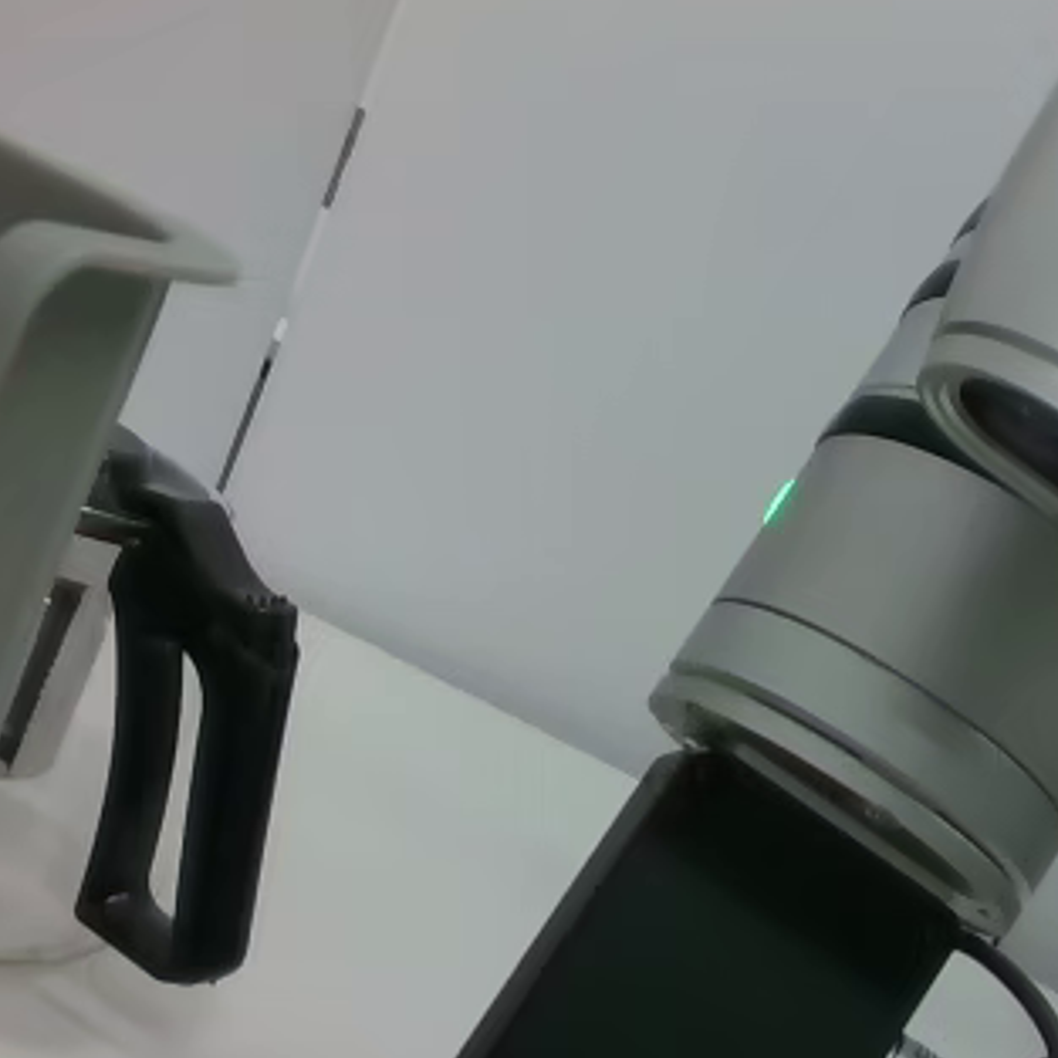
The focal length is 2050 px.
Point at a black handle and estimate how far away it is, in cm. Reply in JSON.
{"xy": [190, 596], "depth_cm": 44.9}
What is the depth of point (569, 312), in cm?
84.4
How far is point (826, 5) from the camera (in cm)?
79.9
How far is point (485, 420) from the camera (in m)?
0.86
